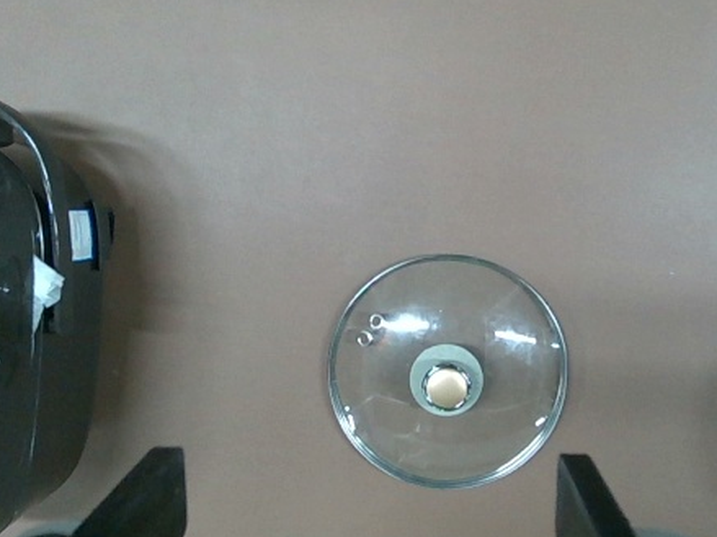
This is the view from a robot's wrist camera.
(1) To center the gripper on the lid at x=448, y=369, go left or right?
Solution: right
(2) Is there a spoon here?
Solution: No, there is no spoon in view.
(3) how far till the fingertips are even with the lid at x=448, y=369
Solution: 41.4 cm
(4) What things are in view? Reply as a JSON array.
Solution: ["round glass lid", "shiny black rounded appliance", "brownish flat surface", "dark gripper fingers"]
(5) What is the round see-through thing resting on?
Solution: It is resting on a plain brownish surface.
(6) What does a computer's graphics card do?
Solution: It processes and produces the images shown on the display.
